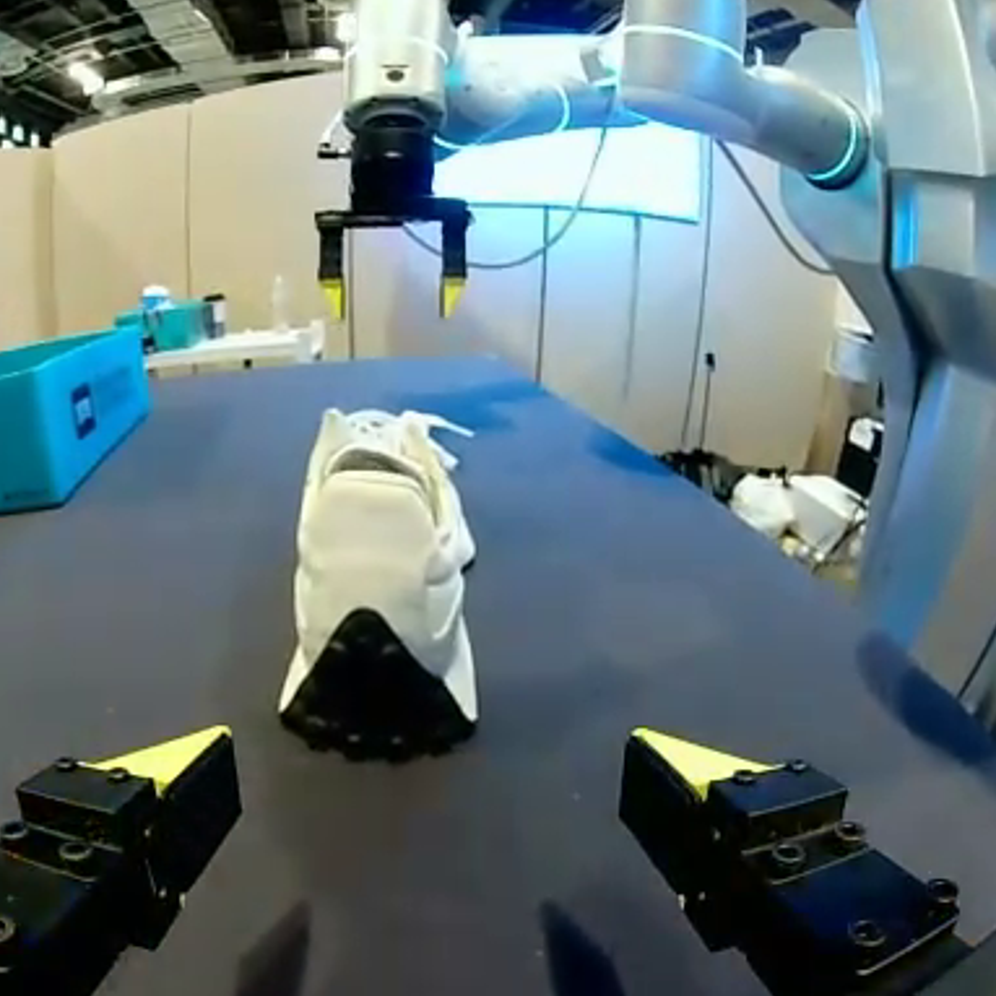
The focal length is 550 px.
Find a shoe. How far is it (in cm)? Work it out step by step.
Location: (378, 685)
Edges: (298, 579), (462, 590)
Apparent span = sqrt((462 - 298)^2 + (590 - 579)^2) = 164 px
Real span ≈ 6.5 cm
Distance from the camera = focal length * real span / apparent span = 550 * 6.5 / 164 = 21.8 cm
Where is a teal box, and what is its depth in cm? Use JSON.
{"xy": [3, 432], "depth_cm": 40.5}
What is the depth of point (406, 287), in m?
2.18
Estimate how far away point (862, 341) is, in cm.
207.0
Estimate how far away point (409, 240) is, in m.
2.09
